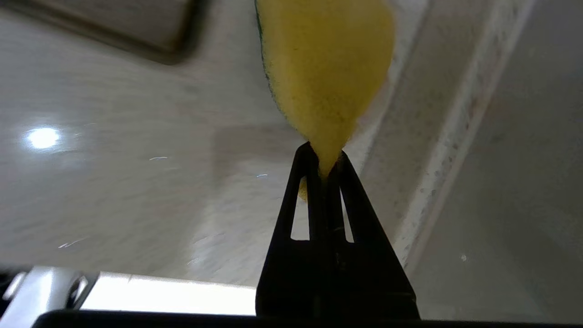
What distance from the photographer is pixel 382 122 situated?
16.6 cm

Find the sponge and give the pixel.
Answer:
(325, 77)

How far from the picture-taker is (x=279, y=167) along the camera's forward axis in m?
0.160

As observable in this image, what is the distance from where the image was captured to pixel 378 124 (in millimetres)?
166

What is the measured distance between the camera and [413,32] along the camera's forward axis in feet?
0.509

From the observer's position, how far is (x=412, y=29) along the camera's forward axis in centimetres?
15.5
